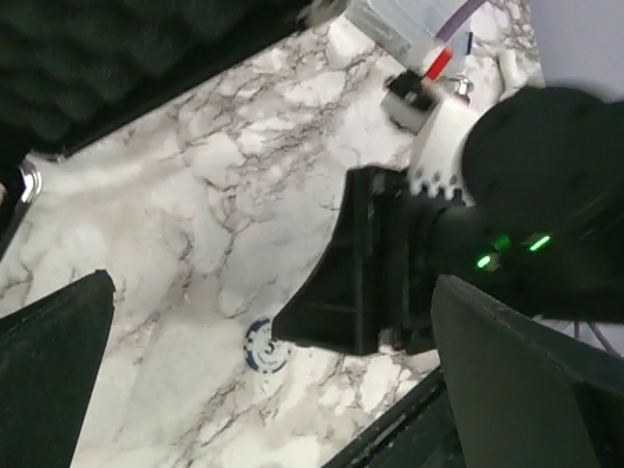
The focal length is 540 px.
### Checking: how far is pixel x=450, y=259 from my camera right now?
Pixel x=450, y=259 appears at a camera distance of 267 millimeters.

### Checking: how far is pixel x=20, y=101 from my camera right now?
Pixel x=20, y=101 appears at a camera distance of 236 millimeters.

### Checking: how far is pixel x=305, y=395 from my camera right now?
Pixel x=305, y=395 appears at a camera distance of 429 millimeters.

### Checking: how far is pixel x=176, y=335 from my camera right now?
Pixel x=176, y=335 appears at a camera distance of 354 millimeters.

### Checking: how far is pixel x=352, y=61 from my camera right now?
Pixel x=352, y=61 appears at a camera distance of 486 millimeters.

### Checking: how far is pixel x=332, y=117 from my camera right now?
Pixel x=332, y=117 appears at a camera distance of 465 millimeters.

